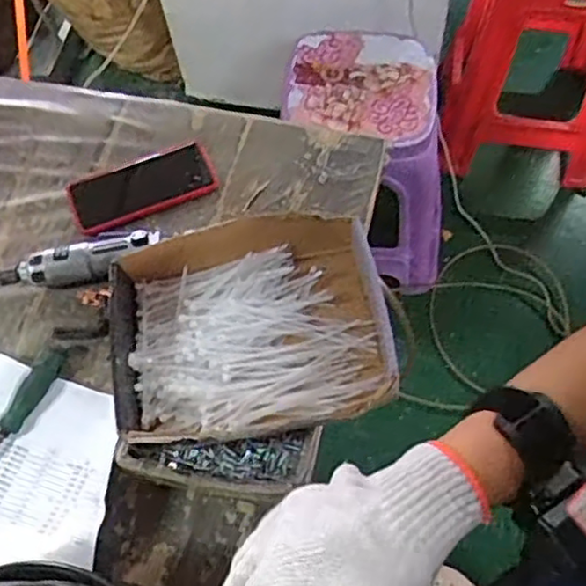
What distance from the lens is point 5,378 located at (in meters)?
0.72

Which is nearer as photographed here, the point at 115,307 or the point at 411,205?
the point at 115,307

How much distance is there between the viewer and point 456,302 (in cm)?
165.4

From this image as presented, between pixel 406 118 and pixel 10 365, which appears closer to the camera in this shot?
pixel 10 365

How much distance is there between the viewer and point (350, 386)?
2.103 ft

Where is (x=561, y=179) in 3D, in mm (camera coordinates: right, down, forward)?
(708, -300, 1800)

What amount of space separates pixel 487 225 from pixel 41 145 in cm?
121.6

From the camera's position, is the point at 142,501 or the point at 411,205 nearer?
the point at 142,501

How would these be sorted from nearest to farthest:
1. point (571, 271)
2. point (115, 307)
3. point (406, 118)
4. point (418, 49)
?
point (115, 307) < point (406, 118) < point (418, 49) < point (571, 271)

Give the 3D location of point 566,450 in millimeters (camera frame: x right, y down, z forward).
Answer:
(150, 86, 378)

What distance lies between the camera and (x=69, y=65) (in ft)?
6.91

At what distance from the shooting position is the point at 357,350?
0.65 m

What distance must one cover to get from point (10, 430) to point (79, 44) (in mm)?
1638

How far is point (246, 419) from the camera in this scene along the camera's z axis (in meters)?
0.62

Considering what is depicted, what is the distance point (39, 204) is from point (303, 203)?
0.32 m

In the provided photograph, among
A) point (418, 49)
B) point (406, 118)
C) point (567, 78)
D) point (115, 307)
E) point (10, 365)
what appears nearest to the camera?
point (115, 307)

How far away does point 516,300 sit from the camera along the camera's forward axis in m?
1.69

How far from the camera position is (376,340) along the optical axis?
0.66m

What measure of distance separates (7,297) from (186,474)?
1.028 feet

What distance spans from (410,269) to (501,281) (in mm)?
264

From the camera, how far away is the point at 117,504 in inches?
26.09

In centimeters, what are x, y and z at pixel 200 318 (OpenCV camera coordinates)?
(-8.8, 2.5, 66.0)

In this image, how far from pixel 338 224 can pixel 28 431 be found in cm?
37.3
